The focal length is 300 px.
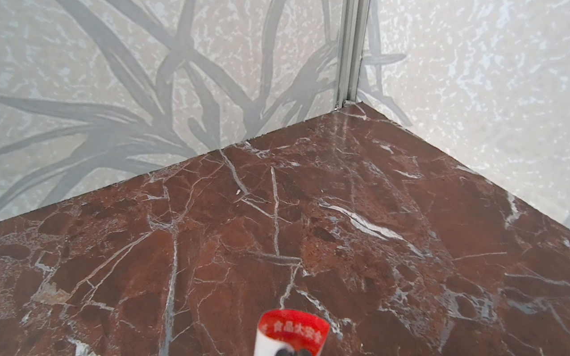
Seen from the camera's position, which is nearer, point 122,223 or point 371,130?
point 122,223

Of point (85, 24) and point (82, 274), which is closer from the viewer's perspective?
point (82, 274)

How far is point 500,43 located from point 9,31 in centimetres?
55.0

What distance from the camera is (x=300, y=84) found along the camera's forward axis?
1.802ft

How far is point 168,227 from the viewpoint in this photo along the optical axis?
33.8cm

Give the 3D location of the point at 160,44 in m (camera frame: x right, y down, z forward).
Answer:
(-0.165, -0.163, 0.407)

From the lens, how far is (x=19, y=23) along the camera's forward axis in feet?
1.089

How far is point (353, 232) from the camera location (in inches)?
12.90

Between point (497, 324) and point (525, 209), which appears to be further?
point (525, 209)

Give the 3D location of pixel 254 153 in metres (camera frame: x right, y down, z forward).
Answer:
(-0.045, -0.032, 0.439)

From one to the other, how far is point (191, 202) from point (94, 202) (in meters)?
0.117

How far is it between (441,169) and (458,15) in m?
0.185

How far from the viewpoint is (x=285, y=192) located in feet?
1.238

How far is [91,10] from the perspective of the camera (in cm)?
35.7

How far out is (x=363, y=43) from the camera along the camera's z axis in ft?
1.749

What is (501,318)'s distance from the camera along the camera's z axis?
253mm

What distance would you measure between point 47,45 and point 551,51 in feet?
1.821
